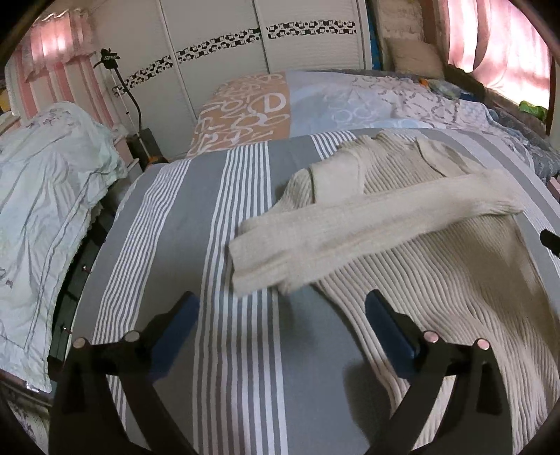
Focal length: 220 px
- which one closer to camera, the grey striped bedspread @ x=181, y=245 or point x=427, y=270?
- Point x=427, y=270, it seems.
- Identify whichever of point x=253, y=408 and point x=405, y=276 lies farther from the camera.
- Point x=405, y=276 is more distant.
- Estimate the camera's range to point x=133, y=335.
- It's 6.0 cm away.
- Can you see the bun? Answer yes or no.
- No.
